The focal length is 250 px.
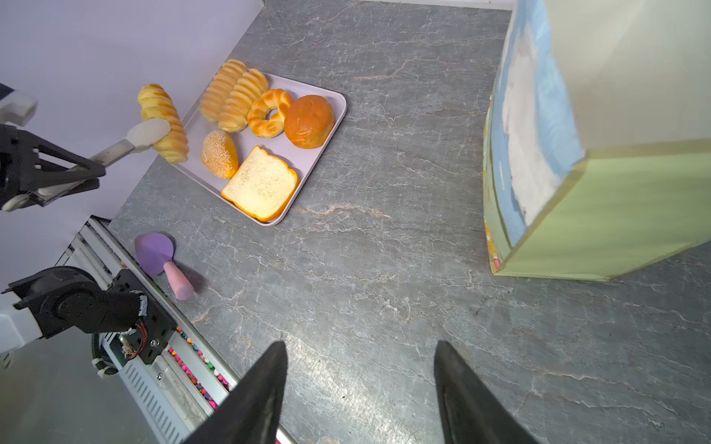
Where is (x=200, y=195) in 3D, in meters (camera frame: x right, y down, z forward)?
(-0.327, -0.034, 0.517)

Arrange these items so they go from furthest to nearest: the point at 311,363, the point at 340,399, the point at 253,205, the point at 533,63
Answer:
the point at 253,205
the point at 311,363
the point at 340,399
the point at 533,63

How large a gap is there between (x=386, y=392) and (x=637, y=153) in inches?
12.67

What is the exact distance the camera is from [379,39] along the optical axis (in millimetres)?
508

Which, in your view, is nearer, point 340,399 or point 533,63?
point 533,63

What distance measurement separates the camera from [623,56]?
246 mm

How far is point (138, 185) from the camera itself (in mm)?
593

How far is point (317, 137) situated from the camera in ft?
1.43

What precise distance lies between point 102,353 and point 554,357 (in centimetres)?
71.4

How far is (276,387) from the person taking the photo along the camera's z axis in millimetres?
82

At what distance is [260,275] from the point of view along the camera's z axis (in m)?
0.41

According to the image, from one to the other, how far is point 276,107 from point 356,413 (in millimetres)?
505

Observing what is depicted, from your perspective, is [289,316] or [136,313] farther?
[136,313]

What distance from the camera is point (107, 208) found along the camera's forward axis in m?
0.63

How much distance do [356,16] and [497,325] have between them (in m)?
0.61

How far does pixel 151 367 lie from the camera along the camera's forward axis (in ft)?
1.37

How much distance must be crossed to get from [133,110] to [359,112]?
1.739 ft

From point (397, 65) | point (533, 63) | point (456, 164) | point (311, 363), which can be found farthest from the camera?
point (397, 65)

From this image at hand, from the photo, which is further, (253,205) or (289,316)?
(253,205)

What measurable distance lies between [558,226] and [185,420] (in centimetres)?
51.6

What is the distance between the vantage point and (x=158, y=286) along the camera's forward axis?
472 mm

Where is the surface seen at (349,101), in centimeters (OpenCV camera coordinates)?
(-1.8, -19.8, 47.6)

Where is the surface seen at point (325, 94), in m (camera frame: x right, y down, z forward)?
(-0.066, -0.217, 0.490)
